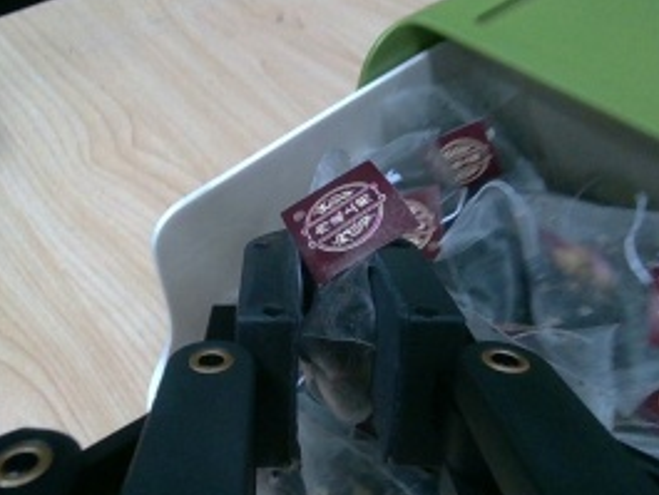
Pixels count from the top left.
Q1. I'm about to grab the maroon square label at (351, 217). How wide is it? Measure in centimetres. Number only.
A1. 2.0

